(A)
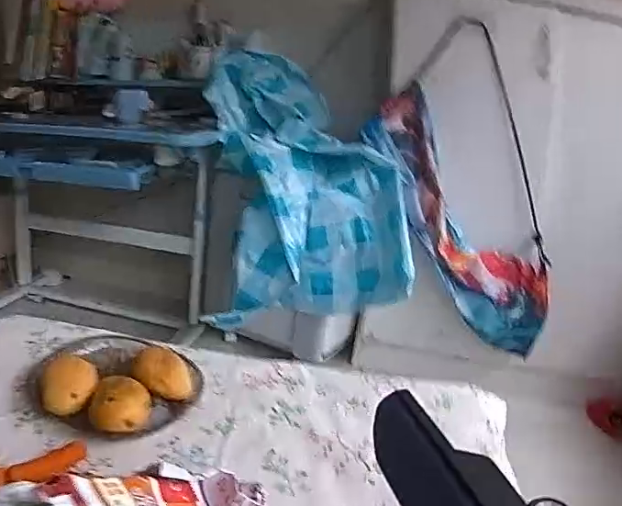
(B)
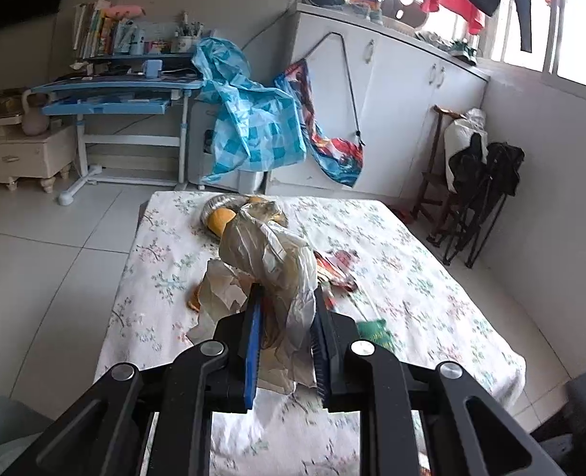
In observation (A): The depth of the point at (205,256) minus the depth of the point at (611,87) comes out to 0.29 metres.
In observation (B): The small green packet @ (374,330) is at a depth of 0.32 metres.
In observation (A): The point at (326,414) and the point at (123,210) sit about 1.30 metres from each other.
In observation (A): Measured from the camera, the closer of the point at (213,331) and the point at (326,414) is the point at (326,414).
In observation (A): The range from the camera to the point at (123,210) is 1.61 metres.
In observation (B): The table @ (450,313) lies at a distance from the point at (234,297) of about 0.38 metres.
